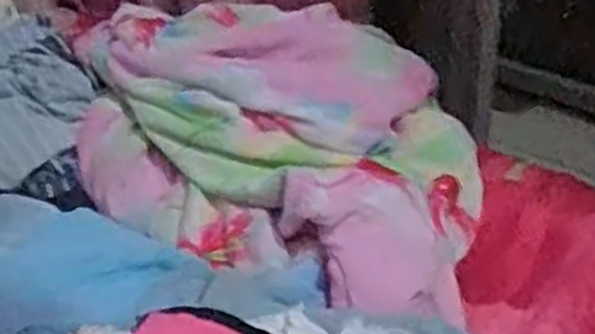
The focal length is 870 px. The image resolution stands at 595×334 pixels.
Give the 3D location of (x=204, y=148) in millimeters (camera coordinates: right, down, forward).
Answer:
(-95, -19, 888)

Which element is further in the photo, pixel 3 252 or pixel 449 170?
pixel 449 170

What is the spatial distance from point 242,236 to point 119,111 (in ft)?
0.72

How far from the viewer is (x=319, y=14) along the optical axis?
37.85 inches

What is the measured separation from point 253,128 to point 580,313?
0.36 metres

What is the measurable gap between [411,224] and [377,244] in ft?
0.13

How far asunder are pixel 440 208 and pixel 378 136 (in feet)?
0.34

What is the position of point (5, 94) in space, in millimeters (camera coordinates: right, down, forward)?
(-329, -82, 969)

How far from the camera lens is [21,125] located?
970mm

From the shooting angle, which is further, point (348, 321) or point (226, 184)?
point (226, 184)

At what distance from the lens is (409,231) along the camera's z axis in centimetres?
77.7

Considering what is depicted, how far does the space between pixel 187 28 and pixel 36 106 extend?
0.20 metres

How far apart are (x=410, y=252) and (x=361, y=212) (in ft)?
0.19

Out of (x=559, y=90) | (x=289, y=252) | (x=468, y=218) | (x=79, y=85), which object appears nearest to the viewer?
(x=289, y=252)

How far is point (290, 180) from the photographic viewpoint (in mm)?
793

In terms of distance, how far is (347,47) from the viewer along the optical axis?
93.5 cm

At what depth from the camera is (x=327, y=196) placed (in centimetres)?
78.1

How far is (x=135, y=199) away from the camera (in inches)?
36.53

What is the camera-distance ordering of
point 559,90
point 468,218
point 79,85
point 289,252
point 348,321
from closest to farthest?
point 348,321 → point 289,252 → point 468,218 → point 79,85 → point 559,90

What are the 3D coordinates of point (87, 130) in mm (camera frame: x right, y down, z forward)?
(-236, -42, 969)

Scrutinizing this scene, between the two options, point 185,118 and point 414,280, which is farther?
point 185,118

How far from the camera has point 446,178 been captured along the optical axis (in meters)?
0.91

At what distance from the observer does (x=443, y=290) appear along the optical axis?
0.75 meters
